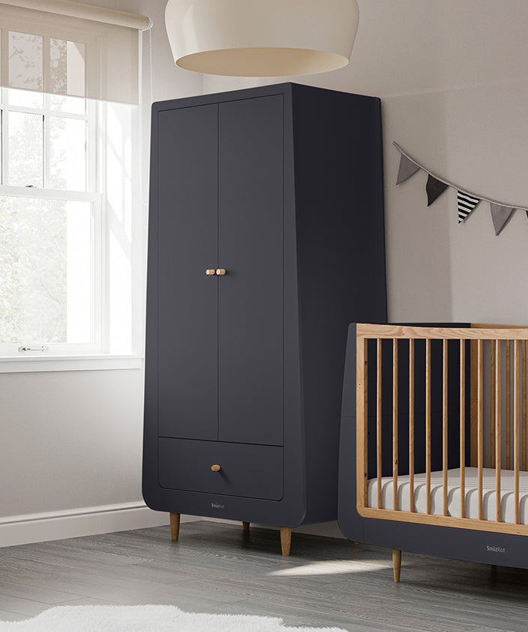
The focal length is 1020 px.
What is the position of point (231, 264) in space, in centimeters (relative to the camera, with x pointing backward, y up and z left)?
(-373, 19, 12)

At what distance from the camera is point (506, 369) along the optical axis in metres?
3.41

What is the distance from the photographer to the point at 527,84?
3.48 meters

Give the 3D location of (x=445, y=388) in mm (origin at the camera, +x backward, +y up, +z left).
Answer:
(-3055, -216, -543)

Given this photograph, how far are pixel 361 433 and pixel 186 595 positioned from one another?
729mm

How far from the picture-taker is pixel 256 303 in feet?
12.0

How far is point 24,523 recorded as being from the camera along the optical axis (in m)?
3.87

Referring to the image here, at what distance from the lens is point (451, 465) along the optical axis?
11.8 feet

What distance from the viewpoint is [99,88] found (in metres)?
4.11

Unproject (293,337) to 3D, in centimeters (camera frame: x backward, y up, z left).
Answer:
(-356, -7, -10)

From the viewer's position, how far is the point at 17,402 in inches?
153

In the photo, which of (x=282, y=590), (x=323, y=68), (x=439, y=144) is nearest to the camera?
(x=323, y=68)

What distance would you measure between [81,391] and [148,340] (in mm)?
363

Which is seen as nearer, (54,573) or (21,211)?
(54,573)

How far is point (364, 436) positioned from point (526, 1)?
1580mm

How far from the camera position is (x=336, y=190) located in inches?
146

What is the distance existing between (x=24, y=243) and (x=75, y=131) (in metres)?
0.53

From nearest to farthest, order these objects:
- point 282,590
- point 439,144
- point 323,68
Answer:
1. point 323,68
2. point 282,590
3. point 439,144

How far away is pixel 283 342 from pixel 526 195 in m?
0.97

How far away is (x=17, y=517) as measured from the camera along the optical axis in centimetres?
386

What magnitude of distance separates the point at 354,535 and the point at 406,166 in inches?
55.3

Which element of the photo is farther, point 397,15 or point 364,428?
point 397,15

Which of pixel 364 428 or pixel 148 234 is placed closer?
pixel 364 428
